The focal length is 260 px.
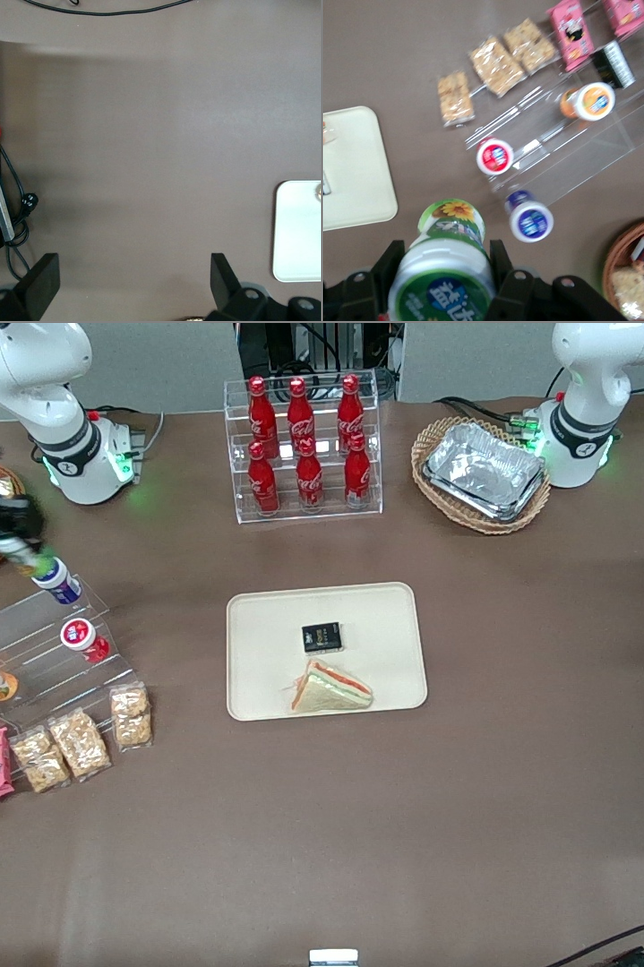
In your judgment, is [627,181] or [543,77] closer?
[543,77]

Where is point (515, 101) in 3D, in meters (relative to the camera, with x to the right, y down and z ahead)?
(0.068, -0.128, 0.562)

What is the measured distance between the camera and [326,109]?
54.6cm

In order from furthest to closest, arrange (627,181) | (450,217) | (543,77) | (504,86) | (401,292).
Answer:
(627,181) → (543,77) → (504,86) → (450,217) → (401,292)

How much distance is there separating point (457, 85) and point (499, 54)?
0.10 m

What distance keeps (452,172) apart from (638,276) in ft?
1.54

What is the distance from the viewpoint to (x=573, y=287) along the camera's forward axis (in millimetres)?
97

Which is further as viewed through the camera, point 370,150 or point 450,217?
point 370,150

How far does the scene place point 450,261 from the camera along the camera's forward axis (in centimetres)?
11.7

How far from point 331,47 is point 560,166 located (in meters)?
0.56

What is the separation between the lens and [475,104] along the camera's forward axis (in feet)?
1.84

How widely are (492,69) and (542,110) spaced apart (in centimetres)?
14.1

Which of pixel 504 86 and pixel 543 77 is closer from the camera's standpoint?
pixel 504 86

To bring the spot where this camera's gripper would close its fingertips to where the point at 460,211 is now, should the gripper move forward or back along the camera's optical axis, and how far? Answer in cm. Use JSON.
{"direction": "forward", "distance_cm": 2.1}

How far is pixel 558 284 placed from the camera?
0.330 feet

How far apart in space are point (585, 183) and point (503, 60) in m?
0.33

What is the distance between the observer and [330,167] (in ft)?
1.86

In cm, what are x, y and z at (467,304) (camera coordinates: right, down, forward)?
(-0.8, 6.8, 12.0)

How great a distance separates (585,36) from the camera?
1.597 ft

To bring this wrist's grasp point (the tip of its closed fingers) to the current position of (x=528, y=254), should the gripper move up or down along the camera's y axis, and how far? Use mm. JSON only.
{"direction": "down", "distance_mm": 175}

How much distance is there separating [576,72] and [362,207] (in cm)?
56.3

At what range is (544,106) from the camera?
0.57 meters

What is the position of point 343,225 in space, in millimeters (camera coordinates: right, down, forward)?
(-333, 156, 591)

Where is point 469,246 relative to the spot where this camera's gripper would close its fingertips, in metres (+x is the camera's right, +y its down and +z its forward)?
(0.014, -0.010, -0.024)

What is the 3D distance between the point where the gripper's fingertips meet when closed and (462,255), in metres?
0.04

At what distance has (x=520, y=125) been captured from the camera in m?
0.57

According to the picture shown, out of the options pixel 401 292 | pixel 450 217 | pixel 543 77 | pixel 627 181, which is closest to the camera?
pixel 401 292
